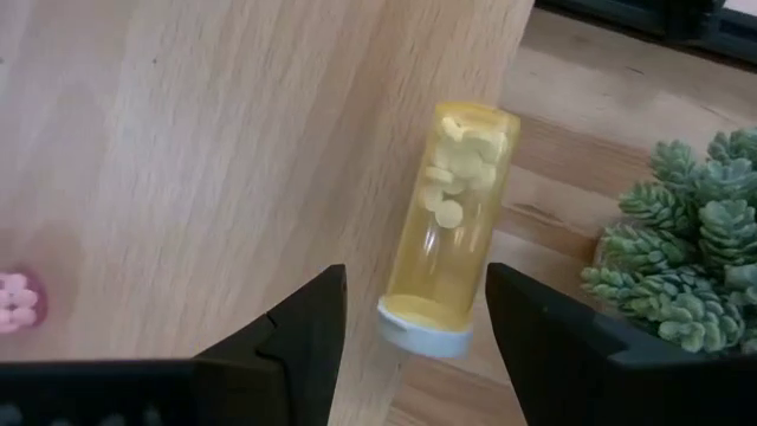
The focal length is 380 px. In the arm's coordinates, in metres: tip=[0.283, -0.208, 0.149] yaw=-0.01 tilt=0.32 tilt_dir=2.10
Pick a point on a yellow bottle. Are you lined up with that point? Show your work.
Yellow bottle: pixel (451, 225)
Spot straight below the gripper: (423, 277)
Offset right in the picture ~ 0.007 m
Offset up in the picture ~ 0.016 m
Picture right, in the arm's axes = (cos(yaw), sin(yaw)) = (cos(-0.01), sin(-0.01)) = (1.000, -0.010)
Picture up, in the arm's axes = (-sin(yaw), cos(yaw)) = (0.010, 1.000)
Move = offset right * picture right + offset up * picture up = 0.007 * (1.000, -0.010) + 0.016 * (0.010, 1.000) = (0.007, 0.016) m
Target = tip + move = (0.283, -0.208) + (0.007, 0.016) = (0.290, -0.192) m
Length of the move = sqrt(0.007**2 + 0.016**2) = 0.017 m
Lined up (within 0.02 m)? 0.017 < 0.02, so yes
